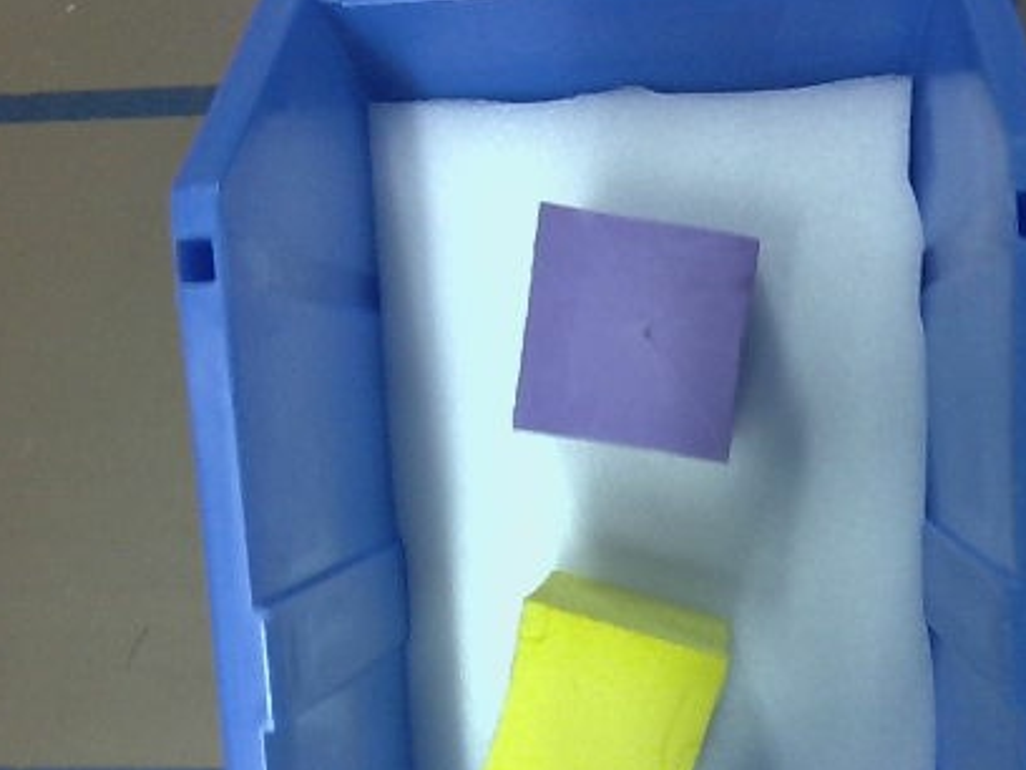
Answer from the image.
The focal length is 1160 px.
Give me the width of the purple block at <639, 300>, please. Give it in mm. 58 millimetres
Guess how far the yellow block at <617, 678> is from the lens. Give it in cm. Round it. 33 centimetres
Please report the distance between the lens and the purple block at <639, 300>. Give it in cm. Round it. 31 centimetres
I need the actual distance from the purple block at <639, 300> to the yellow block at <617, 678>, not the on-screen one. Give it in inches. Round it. 4 inches
